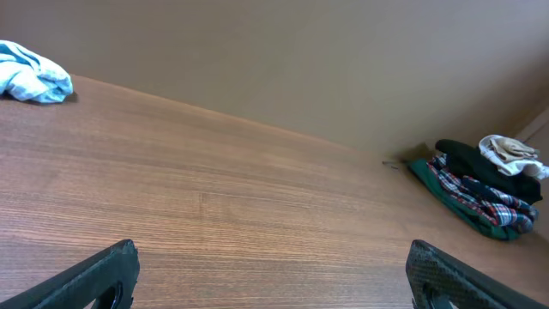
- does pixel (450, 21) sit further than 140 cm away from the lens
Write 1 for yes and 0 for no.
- 0
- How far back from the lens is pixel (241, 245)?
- 32.6 cm
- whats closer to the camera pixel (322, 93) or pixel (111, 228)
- Pixel (111, 228)
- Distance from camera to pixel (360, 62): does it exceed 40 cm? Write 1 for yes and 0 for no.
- 1
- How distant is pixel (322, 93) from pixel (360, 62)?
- 10.7 cm
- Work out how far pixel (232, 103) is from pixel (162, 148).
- 23.2 cm
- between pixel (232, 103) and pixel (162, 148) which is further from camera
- Pixel (232, 103)
